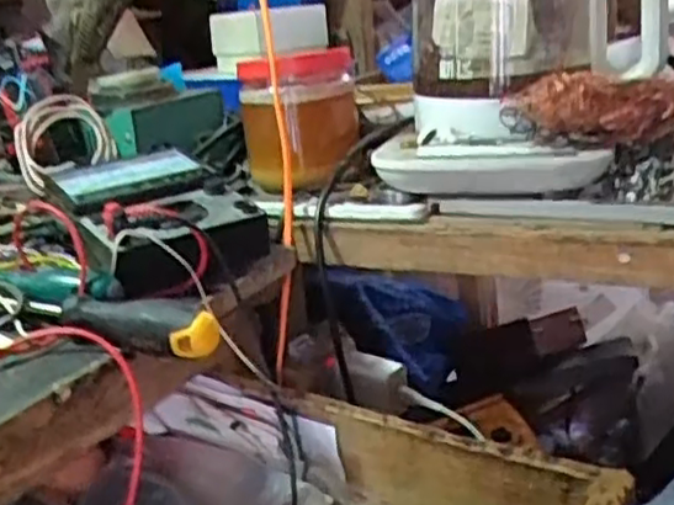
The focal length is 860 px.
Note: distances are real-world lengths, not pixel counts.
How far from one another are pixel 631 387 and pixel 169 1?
686 mm

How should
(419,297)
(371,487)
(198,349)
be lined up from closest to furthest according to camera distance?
(198,349) → (371,487) → (419,297)

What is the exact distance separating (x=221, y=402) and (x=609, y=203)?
0.283 meters

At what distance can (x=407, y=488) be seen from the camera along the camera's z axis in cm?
52.8

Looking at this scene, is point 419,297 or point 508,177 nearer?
point 508,177

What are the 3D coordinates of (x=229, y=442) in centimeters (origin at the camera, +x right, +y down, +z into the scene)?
(-7.0, 12.4, 55.5)

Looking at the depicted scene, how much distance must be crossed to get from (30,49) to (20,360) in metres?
0.367

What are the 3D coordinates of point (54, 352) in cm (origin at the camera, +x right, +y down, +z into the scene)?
(-15.4, 5.5, 46.1)

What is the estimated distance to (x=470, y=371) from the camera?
1.032 meters

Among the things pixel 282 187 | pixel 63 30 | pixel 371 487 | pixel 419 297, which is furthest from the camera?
pixel 419 297

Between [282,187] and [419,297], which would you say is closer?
[282,187]

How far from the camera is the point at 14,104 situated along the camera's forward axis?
711mm

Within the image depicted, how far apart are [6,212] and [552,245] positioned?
39.6cm

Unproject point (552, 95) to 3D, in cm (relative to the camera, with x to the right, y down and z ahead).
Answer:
(14.2, -10.3, 56.9)

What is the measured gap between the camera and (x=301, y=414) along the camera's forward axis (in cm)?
55.2

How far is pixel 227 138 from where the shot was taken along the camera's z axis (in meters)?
0.754

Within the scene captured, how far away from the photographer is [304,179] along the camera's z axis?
2.190 feet

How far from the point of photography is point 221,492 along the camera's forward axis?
0.533 metres

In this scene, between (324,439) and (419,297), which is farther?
(419,297)

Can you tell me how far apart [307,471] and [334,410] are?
41 mm

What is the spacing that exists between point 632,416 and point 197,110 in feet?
1.798

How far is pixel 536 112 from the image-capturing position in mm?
585

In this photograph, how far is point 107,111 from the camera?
2.372ft
